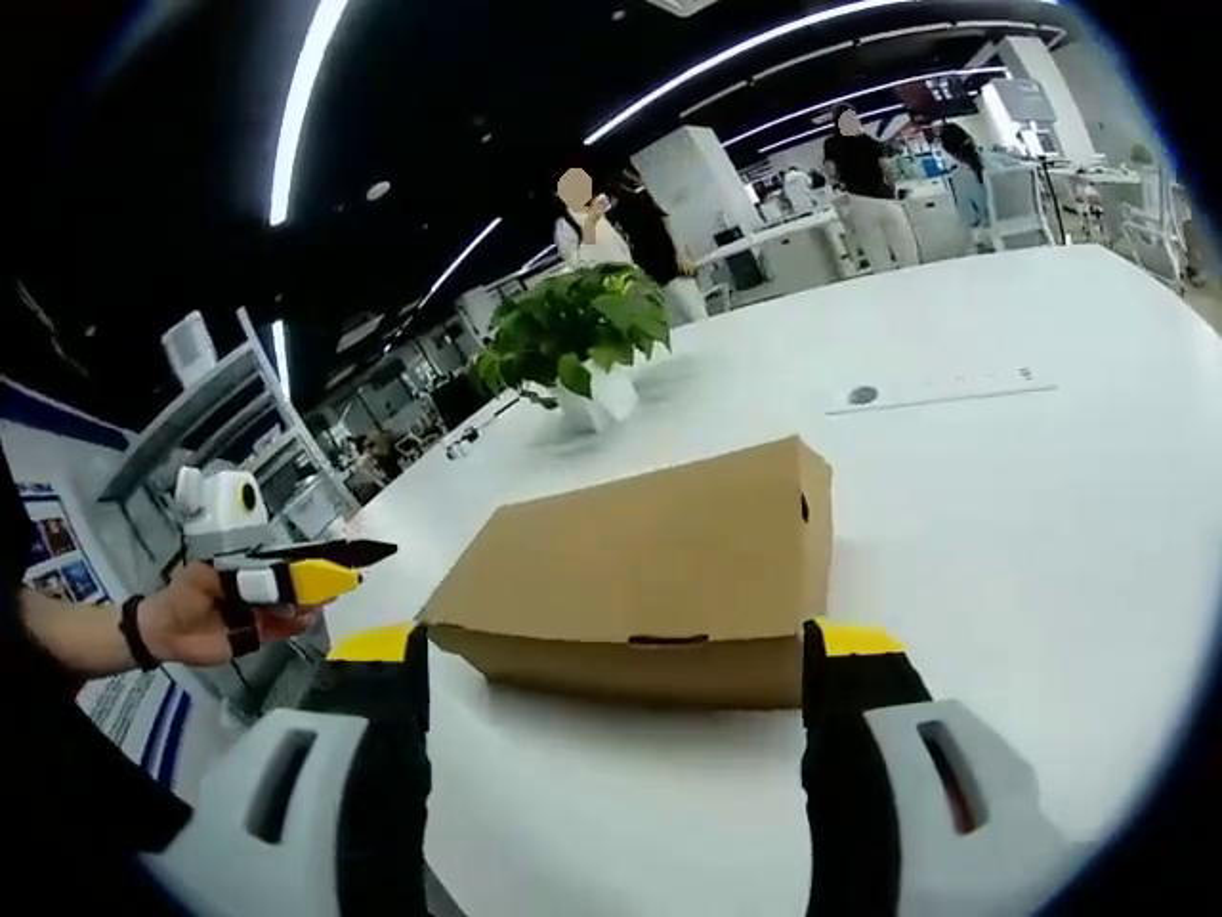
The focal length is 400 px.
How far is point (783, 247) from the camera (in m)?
2.535
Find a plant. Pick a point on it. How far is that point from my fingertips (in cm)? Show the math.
Where the fingertips would meet: pixel (646, 615), depth ~ 12.8 cm
Plant: pixel (583, 344), depth ~ 61.7 cm
Forward = object depth - fingertip depth = 61.7 - 12.8 = 48.9 cm
Right of the fingertips ~ -5.7 cm
Down from the fingertips ~ -22.3 cm
Straight-line distance = sqrt(forward**2 + right**2 + down**2) = sqrt(48.9**2 + (-5.7)**2 + (-22.3)**2) = 54.0 cm
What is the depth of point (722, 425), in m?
0.510
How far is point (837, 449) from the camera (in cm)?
34.6
